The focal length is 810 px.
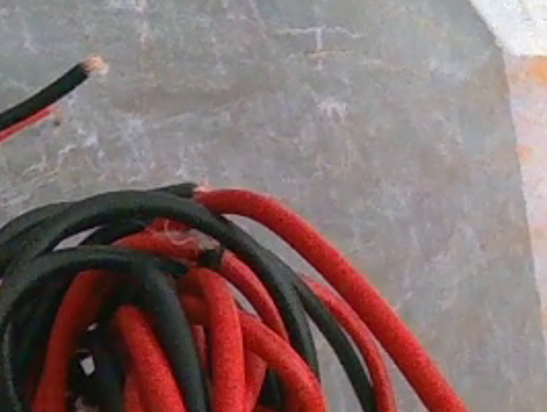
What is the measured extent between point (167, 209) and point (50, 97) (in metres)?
0.090

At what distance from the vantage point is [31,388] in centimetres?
9.2

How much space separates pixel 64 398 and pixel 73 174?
0.349 ft

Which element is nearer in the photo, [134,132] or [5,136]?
[5,136]

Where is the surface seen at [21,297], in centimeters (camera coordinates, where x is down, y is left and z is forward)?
(1.0, 2.9, 9.0)

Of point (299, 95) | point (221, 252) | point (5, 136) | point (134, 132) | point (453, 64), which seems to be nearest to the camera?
point (221, 252)

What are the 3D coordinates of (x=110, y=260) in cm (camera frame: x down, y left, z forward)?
(0.6, 1.9, 9.2)

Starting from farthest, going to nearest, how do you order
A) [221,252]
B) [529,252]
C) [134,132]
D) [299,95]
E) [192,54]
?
[529,252], [299,95], [192,54], [134,132], [221,252]

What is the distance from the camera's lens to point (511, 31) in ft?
2.005

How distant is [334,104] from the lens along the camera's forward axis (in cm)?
34.2

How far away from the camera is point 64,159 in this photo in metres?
0.189

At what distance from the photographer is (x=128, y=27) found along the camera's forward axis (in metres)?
0.222

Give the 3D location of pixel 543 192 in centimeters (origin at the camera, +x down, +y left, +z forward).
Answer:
(-1.0, -22.8, 70.9)

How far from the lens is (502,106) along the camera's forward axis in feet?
2.089

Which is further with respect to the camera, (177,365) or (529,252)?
(529,252)

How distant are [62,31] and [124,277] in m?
0.122

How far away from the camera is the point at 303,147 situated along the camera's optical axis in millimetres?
307

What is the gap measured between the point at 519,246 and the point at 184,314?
54.7cm

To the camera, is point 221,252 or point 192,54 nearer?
point 221,252

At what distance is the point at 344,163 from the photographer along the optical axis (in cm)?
33.9

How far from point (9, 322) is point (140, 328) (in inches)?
0.69

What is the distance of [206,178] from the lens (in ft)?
0.797

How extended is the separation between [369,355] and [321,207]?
0.199 meters
